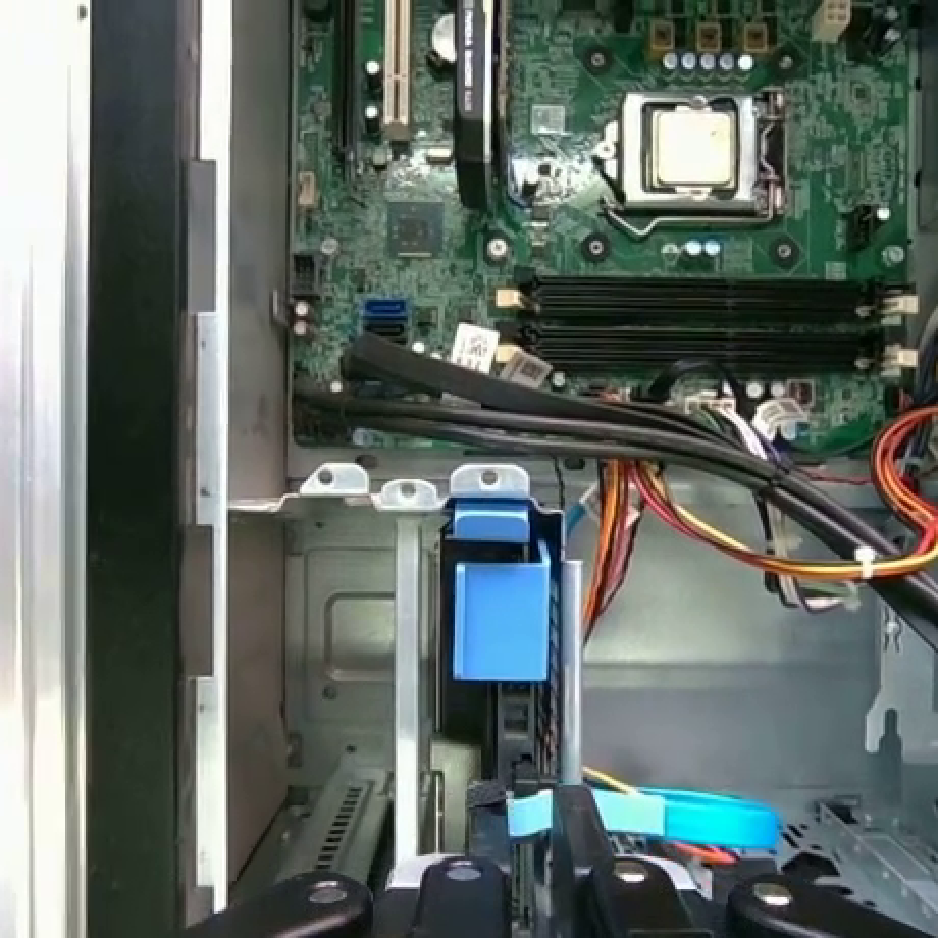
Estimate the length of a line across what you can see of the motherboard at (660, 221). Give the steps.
True size ≈ 24.6 cm
Opposite edges: (293, 216), (909, 226)
Size in the image = √((909 − 293)² + (226 − 216)²) = 616 px
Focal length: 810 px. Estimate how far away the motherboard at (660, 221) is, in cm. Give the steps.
Depth = focal length × true size / size in the image = 810 × 24.6 / 616 = 32.3 cm
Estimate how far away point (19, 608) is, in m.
0.34
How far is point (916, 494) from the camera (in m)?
0.30
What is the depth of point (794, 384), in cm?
31.2
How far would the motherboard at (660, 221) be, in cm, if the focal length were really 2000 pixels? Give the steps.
Depth = focal length × true size / size in the image = 2000 × 24.6 / 616 = 79.9 cm
